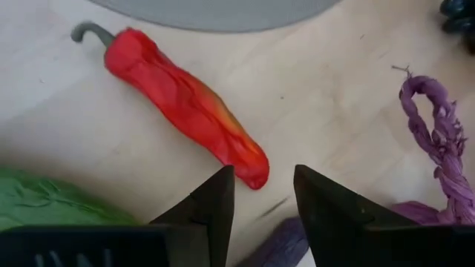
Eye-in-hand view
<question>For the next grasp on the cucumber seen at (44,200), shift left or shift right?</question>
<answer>left</answer>
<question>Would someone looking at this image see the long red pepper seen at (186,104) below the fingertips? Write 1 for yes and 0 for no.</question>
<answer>0</answer>
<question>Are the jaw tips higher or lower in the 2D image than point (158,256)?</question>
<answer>higher</answer>
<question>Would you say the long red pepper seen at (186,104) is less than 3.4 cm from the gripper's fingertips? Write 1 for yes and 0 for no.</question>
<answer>0</answer>
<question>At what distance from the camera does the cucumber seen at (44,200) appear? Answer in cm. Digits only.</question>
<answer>11.6</answer>
